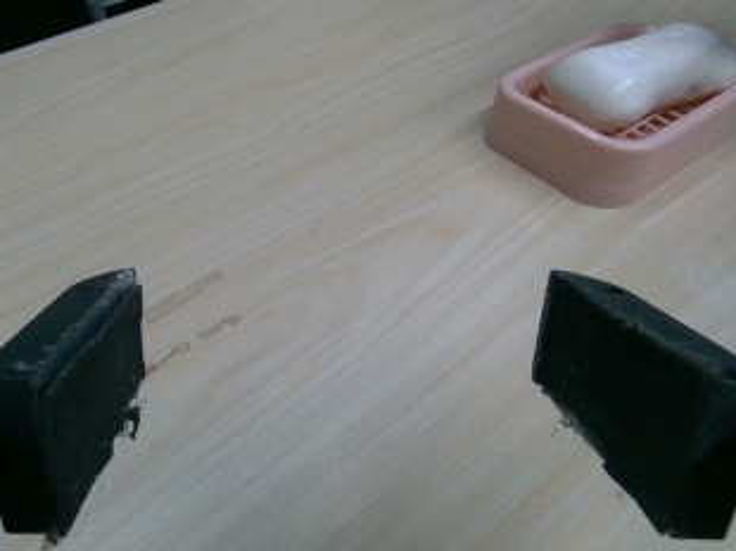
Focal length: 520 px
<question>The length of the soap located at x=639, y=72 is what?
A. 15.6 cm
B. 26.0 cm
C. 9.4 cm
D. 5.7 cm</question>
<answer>C</answer>
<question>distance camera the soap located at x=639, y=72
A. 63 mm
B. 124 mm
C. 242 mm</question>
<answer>C</answer>
